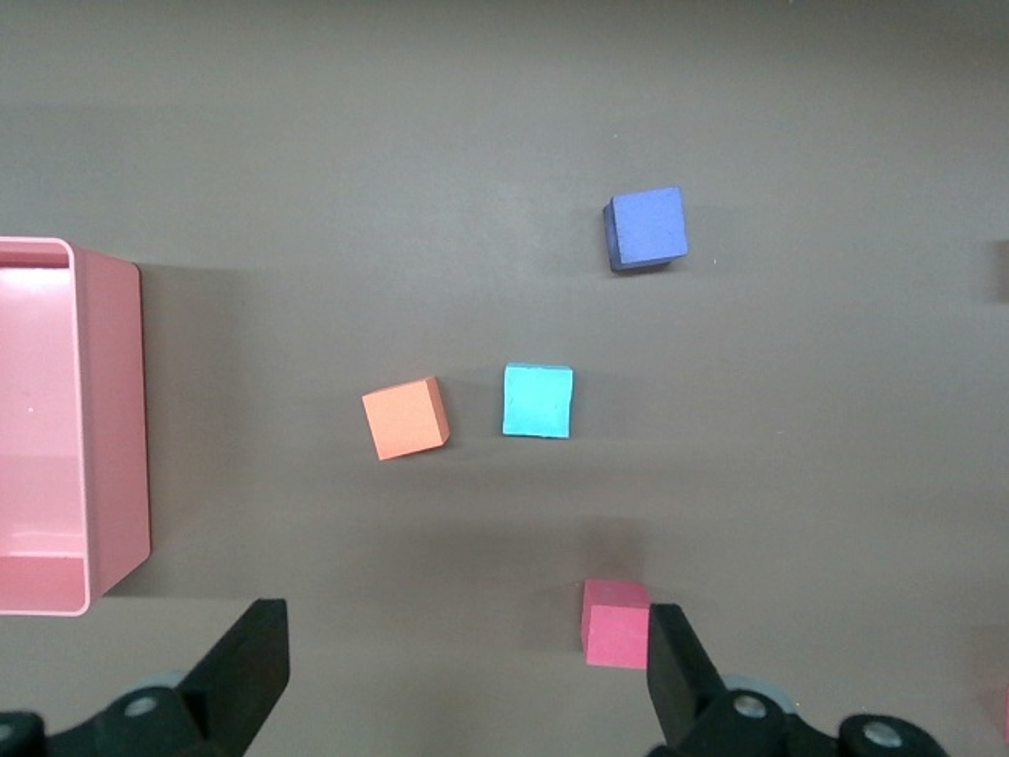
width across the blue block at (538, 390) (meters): 0.057
